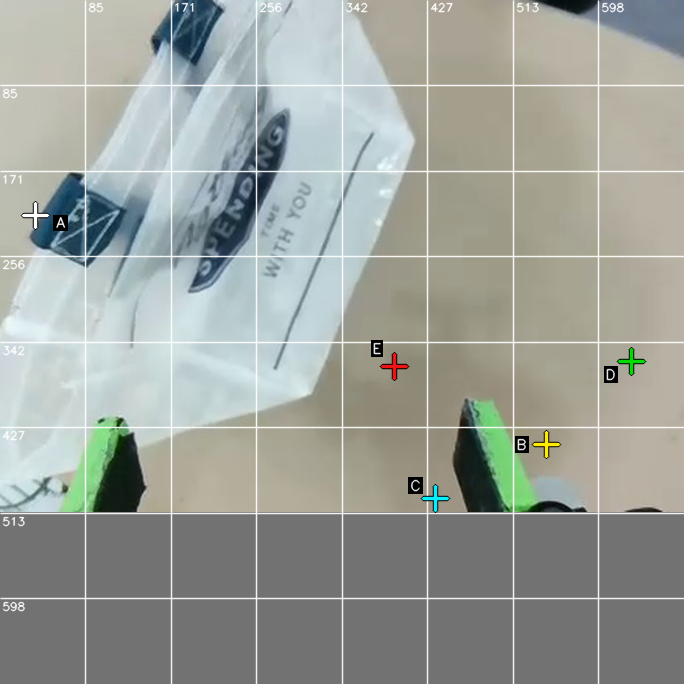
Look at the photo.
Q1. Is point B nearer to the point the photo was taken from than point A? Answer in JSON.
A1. {"value": true}

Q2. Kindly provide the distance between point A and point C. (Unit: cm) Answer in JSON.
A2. {"value_cm": 49.1}

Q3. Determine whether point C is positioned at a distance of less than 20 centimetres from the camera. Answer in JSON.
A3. {"value": false}

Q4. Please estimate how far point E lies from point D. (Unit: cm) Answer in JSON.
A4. {"value_cm": 20.1}

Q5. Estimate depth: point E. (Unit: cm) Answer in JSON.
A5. {"value_cm": 45.9}

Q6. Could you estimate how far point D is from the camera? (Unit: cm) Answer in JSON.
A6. {"value_cm": 42.5}

